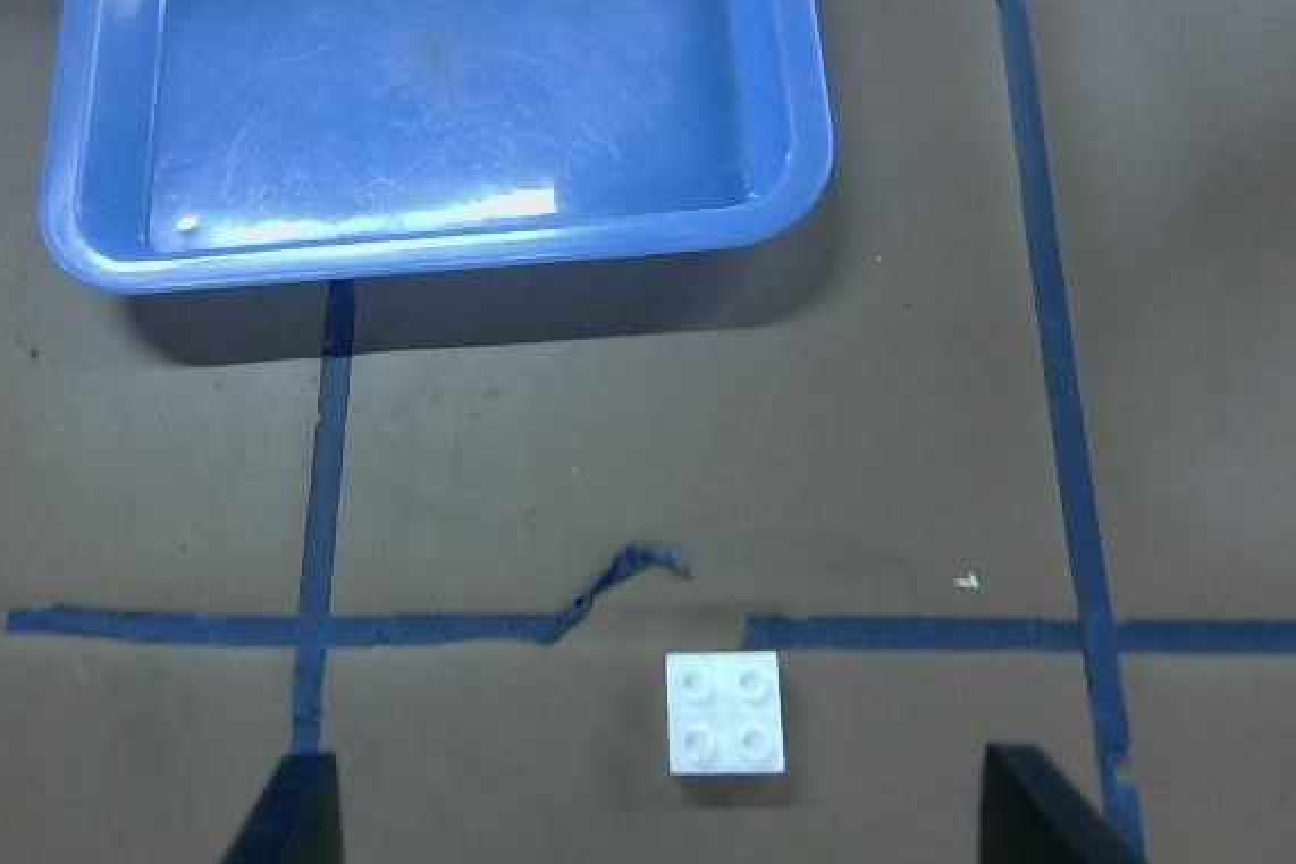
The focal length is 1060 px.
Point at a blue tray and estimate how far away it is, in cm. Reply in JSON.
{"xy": [348, 64], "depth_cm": 39.6}
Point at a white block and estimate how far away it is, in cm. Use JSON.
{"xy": [725, 722], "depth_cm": 29.6}
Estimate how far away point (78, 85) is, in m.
0.372
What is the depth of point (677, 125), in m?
0.377
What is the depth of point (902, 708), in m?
0.313
